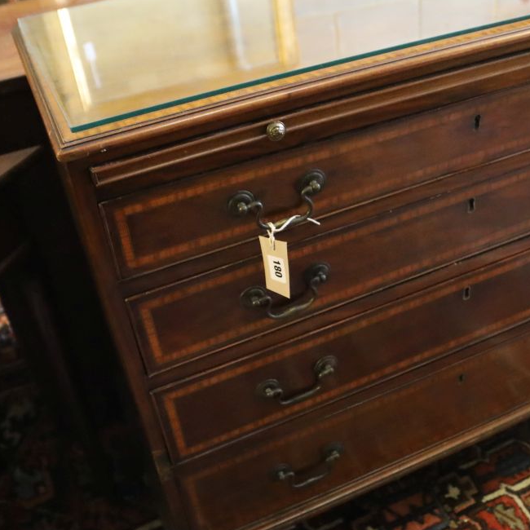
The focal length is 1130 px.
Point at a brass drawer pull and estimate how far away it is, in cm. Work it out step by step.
Location: (256, 205)
Edges: (231, 213), (324, 185)
Size in pixels = sqrt((324 - 231)**2 + (213 - 185)**2) = 97 px
Real size ~ 10.9 cm
Distance = focal length * real size / size in pixels = 1130 * 10.9 / 97 = 127.0 cm
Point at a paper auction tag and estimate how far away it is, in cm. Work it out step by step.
Location: (276, 265)
Edges: (267, 236), (284, 297)
Size in pixels = sqrt((284 - 267)**2 + (297 - 236)**2) = 63 px
Real size ~ 7.1 cm
Distance = focal length * real size / size in pixels = 1130 * 7.1 / 63 = 127.3 cm
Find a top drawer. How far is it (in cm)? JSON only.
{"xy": [404, 151], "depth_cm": 130.2}
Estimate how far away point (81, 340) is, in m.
1.78
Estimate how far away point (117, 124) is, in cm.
114.1
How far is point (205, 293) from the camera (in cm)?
127.7
